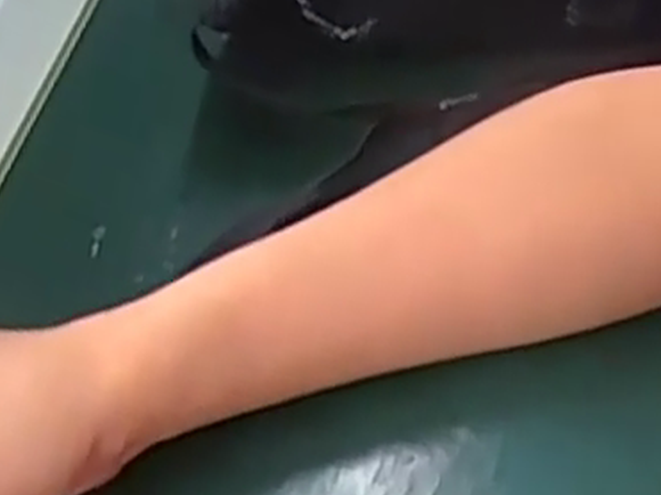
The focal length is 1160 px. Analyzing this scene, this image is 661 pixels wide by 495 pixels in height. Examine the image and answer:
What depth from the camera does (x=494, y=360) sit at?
379 mm

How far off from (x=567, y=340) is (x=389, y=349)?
0.204 ft

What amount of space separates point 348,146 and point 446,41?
6.4 centimetres

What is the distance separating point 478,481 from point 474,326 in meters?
0.05

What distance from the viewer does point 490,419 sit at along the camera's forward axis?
1.216ft

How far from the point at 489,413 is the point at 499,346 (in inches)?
0.89

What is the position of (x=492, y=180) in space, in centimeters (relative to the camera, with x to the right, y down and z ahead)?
(5.0, -2.1, 35.5)

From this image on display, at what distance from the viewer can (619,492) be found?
353 mm

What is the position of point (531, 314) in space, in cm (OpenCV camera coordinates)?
(6.5, 2.2, 37.4)

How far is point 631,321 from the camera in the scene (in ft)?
1.27

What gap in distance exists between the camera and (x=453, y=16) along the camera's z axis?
46.3 centimetres

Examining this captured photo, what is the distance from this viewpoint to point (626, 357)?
38.2 cm

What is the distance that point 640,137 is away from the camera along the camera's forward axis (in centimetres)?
36.1

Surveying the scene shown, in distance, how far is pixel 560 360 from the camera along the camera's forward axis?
0.38m

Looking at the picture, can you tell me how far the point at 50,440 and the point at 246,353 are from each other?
0.06m

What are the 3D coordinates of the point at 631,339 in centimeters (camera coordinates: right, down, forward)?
(10.1, 3.1, 38.4)

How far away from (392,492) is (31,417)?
10.9cm

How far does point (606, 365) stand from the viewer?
1.252 ft
